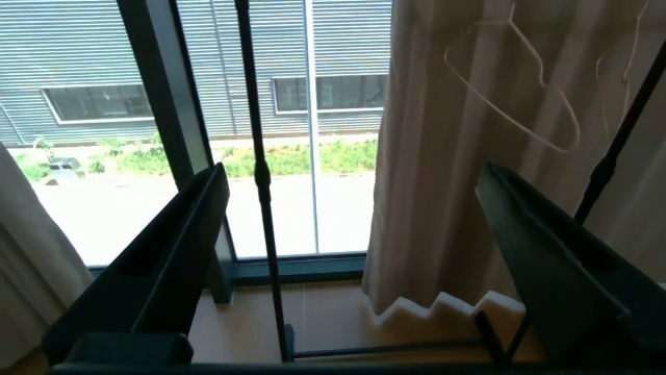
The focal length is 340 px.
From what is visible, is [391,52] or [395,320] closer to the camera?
[391,52]

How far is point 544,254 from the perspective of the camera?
136mm

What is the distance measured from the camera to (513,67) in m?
0.799

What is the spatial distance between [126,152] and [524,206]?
141.5cm

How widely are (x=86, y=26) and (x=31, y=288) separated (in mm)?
838

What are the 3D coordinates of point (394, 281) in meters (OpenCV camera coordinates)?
(0.243, 0.351, 1.239)

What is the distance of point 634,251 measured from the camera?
111.1cm

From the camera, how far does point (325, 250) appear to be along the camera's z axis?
154.2cm

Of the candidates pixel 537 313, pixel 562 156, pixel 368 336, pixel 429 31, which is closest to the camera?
pixel 537 313

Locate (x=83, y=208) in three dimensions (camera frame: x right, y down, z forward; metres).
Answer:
(-1.014, 0.097, 1.398)

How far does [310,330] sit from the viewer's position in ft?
4.231

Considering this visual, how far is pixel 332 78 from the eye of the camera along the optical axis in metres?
1.072

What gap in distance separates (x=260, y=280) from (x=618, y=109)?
135.2 cm

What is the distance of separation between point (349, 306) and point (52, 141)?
1274 mm

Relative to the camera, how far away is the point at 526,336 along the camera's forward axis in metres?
1.180

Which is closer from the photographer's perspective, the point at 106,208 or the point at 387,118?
the point at 387,118

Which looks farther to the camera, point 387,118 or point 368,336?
point 368,336

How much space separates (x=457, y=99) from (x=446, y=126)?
75 millimetres

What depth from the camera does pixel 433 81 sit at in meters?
0.832

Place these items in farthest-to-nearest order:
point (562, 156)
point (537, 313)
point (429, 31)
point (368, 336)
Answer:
point (368, 336) > point (562, 156) > point (429, 31) > point (537, 313)

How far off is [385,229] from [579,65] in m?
0.658

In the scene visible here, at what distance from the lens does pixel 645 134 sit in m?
0.893

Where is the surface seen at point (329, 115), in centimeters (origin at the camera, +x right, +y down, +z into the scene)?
(0.3, -23.8, 114.6)
